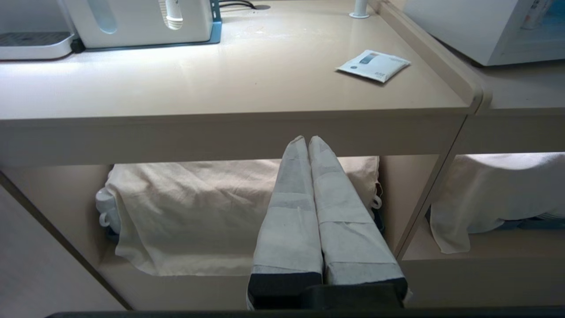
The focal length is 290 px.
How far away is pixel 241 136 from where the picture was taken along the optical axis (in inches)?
18.98

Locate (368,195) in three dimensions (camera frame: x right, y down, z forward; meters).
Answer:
(0.229, 0.084, 0.779)

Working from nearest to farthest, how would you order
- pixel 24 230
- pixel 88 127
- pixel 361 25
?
pixel 88 127, pixel 24 230, pixel 361 25

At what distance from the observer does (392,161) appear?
75.5cm

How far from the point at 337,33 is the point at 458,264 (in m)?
0.722

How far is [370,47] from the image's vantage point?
25.41 inches

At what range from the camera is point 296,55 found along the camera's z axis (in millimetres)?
611

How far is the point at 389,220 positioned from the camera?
0.795 meters

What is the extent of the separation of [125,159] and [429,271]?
0.855m

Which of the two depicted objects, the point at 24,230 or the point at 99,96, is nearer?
the point at 99,96

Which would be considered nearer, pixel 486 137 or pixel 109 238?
pixel 486 137

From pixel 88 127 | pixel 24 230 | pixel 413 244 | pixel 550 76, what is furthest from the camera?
pixel 413 244

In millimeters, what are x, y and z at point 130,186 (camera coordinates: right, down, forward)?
(-404, 57, 768)

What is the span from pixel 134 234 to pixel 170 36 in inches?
20.71

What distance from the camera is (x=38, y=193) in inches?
24.31

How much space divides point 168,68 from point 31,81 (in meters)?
0.250

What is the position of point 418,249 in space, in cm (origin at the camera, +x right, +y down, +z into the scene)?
(38.6, 24.4, 83.1)

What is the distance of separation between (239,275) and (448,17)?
0.805 m

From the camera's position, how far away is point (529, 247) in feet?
2.737

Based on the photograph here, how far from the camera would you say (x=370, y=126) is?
1.559ft

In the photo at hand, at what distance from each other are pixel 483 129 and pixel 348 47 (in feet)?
1.033

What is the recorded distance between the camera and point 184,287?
2.820ft

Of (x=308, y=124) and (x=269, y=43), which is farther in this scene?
(x=269, y=43)
